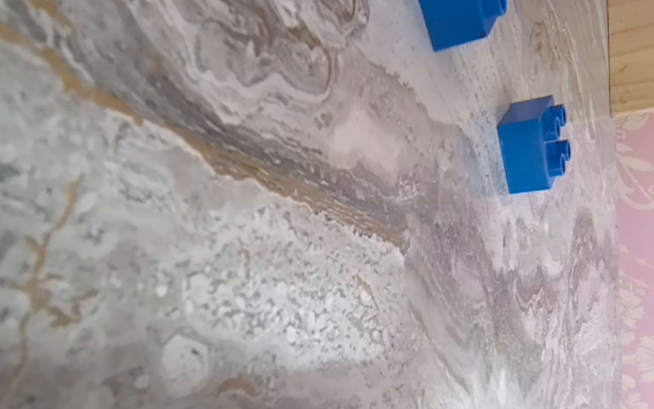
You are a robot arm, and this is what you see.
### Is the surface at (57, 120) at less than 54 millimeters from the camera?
Nope.

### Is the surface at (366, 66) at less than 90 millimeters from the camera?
Nope.

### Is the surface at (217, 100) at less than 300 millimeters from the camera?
Yep.

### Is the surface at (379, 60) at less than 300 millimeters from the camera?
Yep.

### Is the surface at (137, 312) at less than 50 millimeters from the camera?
Nope.

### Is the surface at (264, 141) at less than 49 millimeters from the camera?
Nope.

